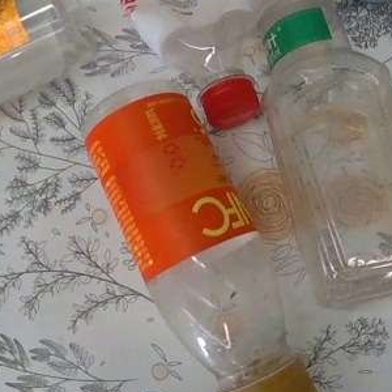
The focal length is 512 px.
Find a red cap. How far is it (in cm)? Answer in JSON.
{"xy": [235, 101], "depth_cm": 26.4}
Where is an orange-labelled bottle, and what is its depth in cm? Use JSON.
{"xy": [181, 222], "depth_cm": 21.5}
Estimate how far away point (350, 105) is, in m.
0.211
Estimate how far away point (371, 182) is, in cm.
19.9
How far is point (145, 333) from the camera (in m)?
0.265
